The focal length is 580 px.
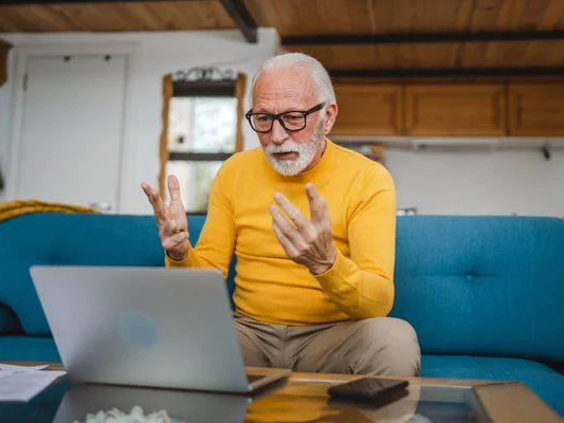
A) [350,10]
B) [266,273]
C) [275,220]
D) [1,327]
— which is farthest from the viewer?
[350,10]

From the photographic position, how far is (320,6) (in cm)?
407

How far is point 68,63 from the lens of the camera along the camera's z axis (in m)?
4.79

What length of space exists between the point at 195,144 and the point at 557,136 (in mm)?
3090

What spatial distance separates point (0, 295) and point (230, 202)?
89cm

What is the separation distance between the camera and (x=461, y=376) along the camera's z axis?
1.39 meters

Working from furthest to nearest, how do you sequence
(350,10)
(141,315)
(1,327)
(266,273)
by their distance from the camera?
(350,10) > (1,327) > (266,273) > (141,315)

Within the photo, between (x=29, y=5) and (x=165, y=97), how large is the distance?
1.16 metres

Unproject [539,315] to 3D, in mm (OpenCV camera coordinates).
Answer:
(715, 290, 1628)

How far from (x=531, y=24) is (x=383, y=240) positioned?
142 inches

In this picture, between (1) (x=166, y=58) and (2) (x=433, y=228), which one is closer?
(2) (x=433, y=228)

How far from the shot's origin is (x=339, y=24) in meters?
4.38

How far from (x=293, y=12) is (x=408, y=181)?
2.06 m

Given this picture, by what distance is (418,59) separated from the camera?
504 centimetres

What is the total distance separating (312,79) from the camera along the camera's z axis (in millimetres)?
1513

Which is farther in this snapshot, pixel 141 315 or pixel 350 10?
pixel 350 10

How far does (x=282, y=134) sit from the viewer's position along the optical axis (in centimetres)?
146

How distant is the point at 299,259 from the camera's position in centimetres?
109

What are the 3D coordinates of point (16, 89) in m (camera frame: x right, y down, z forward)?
(-2.21, -1.02, 4.83)

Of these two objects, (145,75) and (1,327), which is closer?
(1,327)

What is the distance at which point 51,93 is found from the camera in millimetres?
4781

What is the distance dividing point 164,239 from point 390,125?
14.0ft

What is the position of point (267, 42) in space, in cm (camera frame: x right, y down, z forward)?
(-12, -132, 455)
